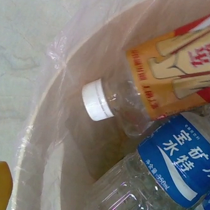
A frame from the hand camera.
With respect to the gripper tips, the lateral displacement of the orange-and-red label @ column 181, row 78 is 3.2 centimeters to the right.
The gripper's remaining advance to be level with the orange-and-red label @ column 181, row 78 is 7.4 centimeters.
